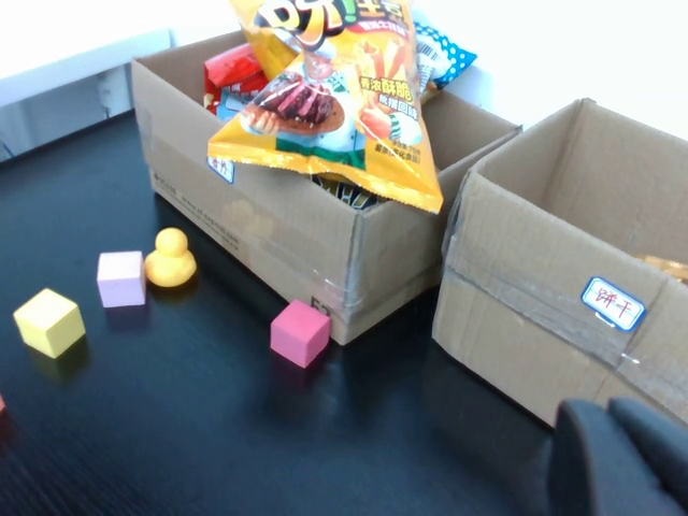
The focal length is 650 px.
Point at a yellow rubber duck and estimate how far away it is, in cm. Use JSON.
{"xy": [170, 263], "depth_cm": 60.7}
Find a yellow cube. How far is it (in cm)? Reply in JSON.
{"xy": [48, 321], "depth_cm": 52.8}
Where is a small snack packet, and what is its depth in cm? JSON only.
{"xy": [340, 113], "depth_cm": 45.9}
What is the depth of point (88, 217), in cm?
68.4
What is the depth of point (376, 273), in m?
0.54
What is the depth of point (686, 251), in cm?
55.7
